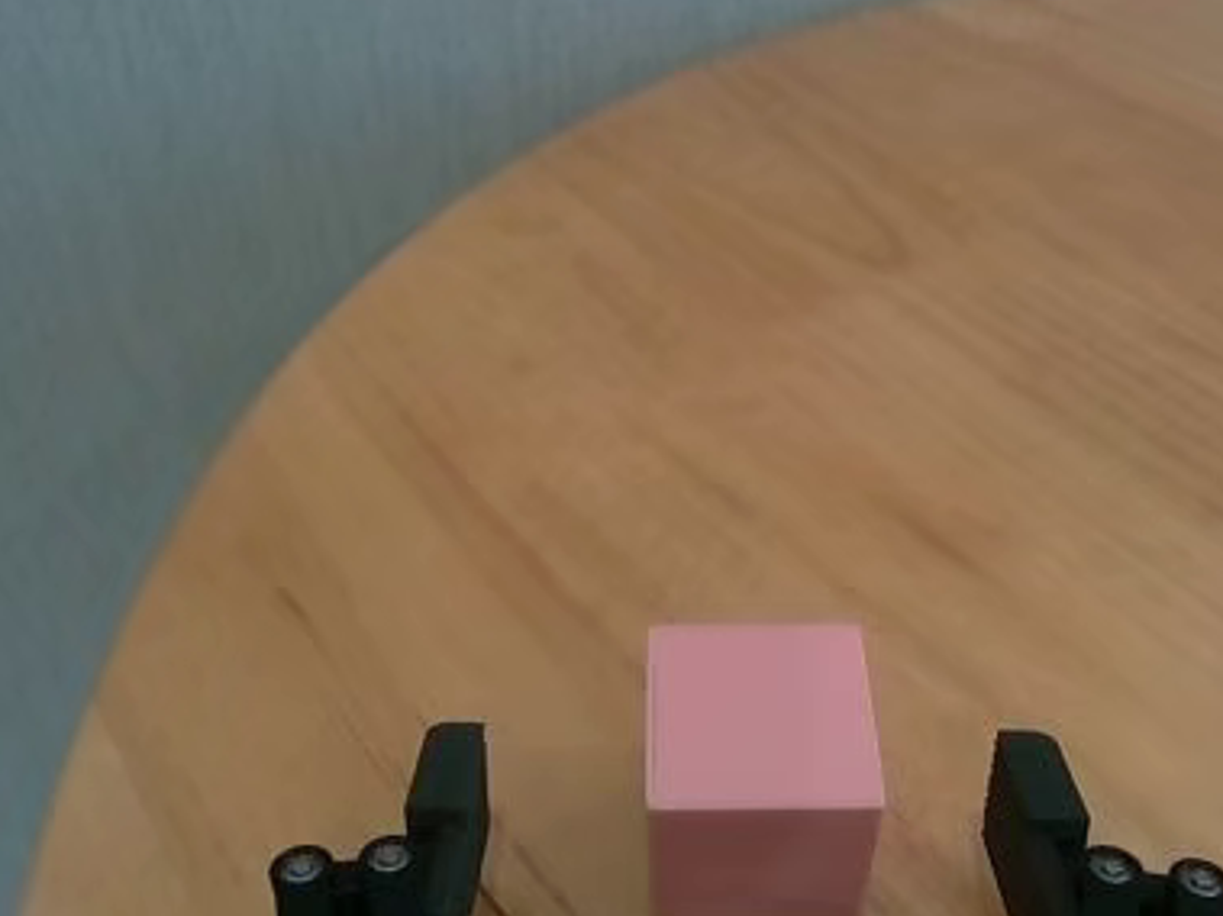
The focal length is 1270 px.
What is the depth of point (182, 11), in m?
0.391
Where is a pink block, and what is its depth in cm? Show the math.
Position in the image: (763, 762)
Endpoints: (646, 775), (879, 770)
Apparent size = √((879 - 646)² + (775 - 770)²) = 233 px
Real size ≈ 3.0 cm
Depth = focal length · real size / apparent size = 1270 · 3.0 / 233 = 16.4 cm
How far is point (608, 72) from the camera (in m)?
0.425
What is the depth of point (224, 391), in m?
0.489
